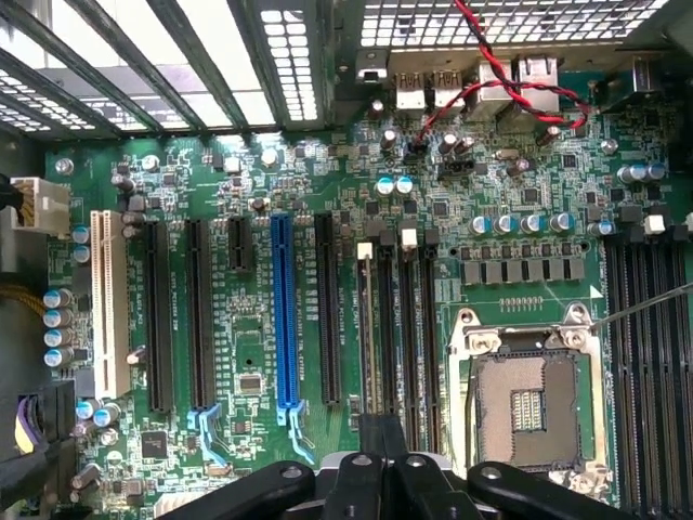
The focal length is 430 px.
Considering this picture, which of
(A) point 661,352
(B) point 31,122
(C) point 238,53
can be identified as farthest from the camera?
(A) point 661,352

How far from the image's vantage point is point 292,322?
0.199 metres

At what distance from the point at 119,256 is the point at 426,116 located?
16.3cm

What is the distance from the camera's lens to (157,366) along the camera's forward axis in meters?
0.197

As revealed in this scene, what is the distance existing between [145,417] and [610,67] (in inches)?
10.90

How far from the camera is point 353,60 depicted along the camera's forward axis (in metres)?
0.184

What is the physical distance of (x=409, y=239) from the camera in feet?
0.628

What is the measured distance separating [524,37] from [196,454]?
238mm

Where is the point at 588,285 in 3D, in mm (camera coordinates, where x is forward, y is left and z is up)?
(212, -122, -10)

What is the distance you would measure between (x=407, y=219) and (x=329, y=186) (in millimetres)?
42

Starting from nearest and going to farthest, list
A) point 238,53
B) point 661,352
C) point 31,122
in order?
1. point 238,53
2. point 31,122
3. point 661,352

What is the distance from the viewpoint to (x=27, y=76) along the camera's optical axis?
0.147 m

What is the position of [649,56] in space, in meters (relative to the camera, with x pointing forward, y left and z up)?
(0.188, -0.136, 0.093)

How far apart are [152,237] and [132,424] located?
91 millimetres

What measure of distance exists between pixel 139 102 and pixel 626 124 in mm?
232

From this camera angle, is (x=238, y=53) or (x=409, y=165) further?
(x=409, y=165)

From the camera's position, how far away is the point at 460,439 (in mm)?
207

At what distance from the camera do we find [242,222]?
19.9 cm

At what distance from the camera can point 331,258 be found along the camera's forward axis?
0.204m

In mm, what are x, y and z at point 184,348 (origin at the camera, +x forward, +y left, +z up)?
(207, 78, -41)

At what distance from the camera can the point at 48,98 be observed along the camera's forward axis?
16.4 cm

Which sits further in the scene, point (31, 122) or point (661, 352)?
point (661, 352)

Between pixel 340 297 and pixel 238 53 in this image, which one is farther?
pixel 340 297
